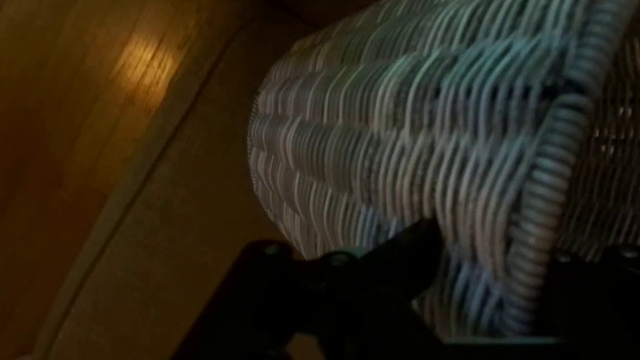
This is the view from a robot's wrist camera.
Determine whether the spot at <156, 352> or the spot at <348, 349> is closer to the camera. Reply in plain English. The spot at <348, 349> is nearer.
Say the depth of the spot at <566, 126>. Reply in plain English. 4.2 inches or so.
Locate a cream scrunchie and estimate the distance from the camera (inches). I don't see any cream scrunchie in this image.
